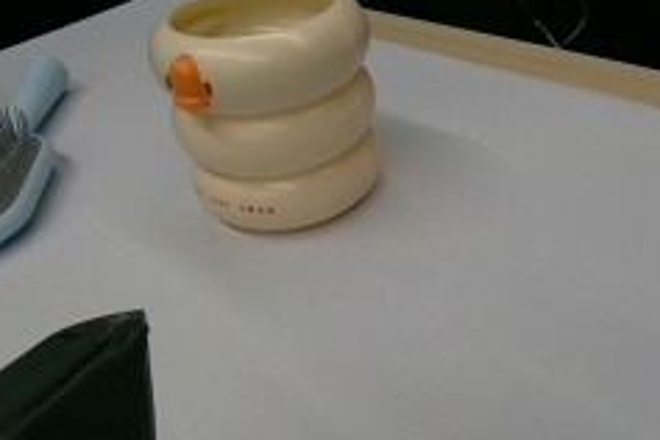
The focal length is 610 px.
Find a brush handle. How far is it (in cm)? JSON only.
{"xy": [45, 79], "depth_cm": 44.4}
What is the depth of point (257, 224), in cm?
30.2
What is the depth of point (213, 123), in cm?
27.1
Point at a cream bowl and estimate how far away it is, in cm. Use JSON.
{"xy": [271, 34], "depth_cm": 25.3}
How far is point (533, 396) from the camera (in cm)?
22.7
